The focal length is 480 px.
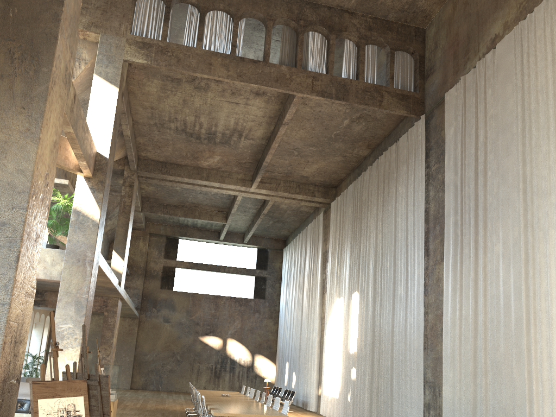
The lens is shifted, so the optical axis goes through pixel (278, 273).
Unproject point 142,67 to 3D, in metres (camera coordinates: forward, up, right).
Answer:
(12.78, 5.50, -3.63)

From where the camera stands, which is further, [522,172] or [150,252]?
[150,252]

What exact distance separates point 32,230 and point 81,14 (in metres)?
9.78

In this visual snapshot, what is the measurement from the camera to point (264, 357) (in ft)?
91.4

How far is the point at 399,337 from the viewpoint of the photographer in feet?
41.9

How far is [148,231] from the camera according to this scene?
27331 millimetres

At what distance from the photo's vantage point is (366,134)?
50.8ft

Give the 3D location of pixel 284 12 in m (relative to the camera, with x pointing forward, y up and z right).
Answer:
(12.74, 6.95, 0.17)

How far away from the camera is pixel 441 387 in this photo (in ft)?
35.7

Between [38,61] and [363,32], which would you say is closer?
[38,61]

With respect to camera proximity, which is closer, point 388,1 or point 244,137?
point 388,1

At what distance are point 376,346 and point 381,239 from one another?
3262 millimetres

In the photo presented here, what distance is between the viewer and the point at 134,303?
26465 mm

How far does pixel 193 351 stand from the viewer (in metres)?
27.0

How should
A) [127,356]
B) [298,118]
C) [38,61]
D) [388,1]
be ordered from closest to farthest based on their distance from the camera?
[38,61]
[388,1]
[298,118]
[127,356]

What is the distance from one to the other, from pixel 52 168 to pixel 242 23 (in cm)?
1009

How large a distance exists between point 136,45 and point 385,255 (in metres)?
8.75

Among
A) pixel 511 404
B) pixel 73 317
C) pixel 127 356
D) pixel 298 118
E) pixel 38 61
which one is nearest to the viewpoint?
pixel 38 61

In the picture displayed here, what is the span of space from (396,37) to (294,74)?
3.34m

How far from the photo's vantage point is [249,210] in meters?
24.0

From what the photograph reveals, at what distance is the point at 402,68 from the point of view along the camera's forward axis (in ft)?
44.9

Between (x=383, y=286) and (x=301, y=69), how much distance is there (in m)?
6.47

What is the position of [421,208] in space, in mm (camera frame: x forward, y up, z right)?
(12391, 1669, 3729)
